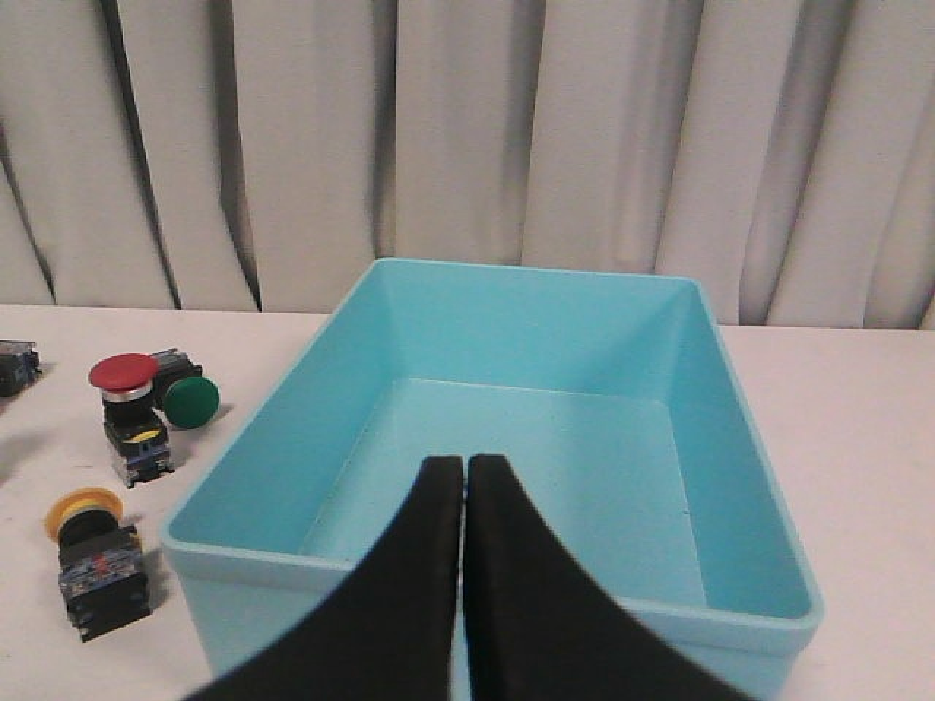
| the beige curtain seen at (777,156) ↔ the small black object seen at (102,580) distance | 22 inches |
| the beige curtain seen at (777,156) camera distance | 24 inches |
